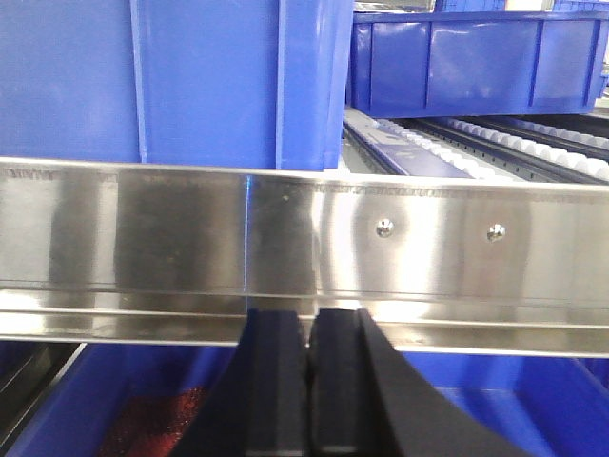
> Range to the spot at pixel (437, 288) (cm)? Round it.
25 centimetres
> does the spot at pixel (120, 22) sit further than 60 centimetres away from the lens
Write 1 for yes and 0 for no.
0
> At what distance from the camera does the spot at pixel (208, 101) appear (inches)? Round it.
10 inches
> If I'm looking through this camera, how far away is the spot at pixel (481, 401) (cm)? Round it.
91 centimetres
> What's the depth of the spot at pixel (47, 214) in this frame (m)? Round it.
0.24 metres
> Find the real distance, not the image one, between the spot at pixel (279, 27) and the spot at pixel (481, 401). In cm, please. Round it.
88 centimetres
